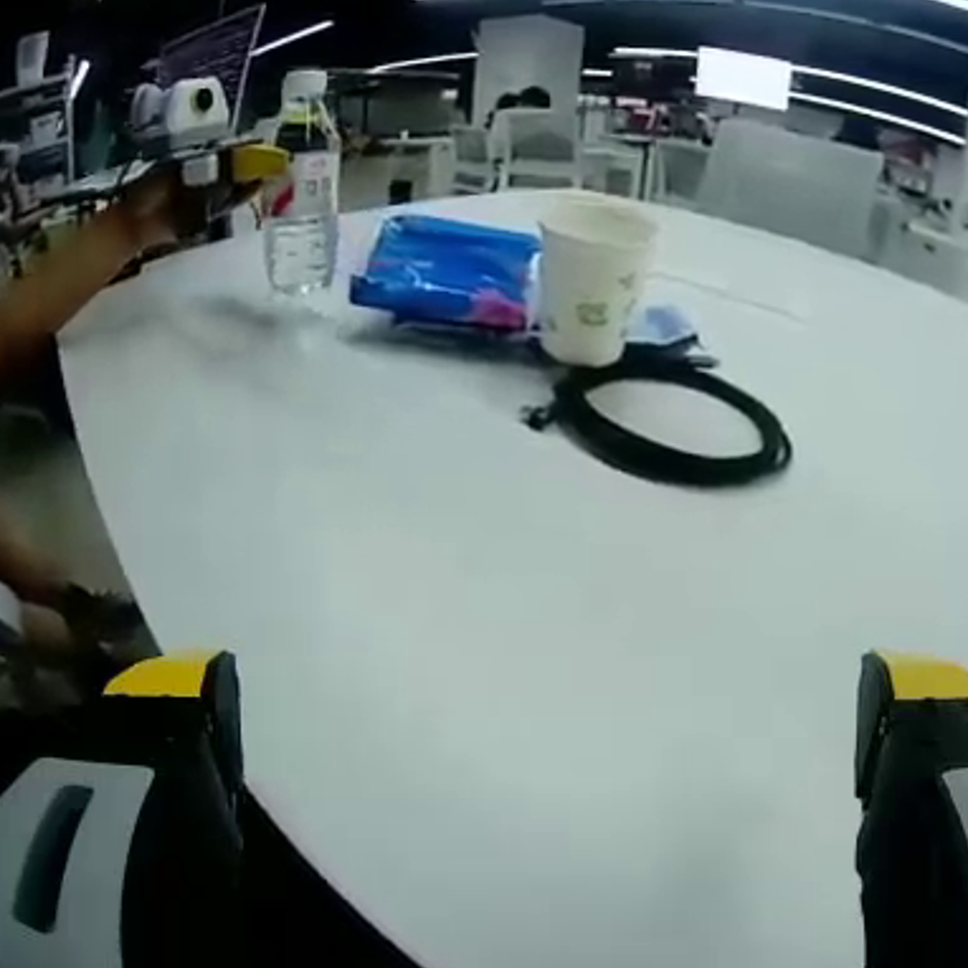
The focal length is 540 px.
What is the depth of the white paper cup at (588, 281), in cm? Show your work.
Actual size ≈ 5.8 cm
Opposite edges: (541, 272), (641, 292)
Size in pixels = √((641 - 541)² + (292 - 272)²) = 102 px
Depth = focal length · actual size / size in pixels = 540 · 5.8 / 102 = 30.7 cm
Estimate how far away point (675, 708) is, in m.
0.156
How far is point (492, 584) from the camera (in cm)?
19.9
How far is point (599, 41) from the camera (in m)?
3.981
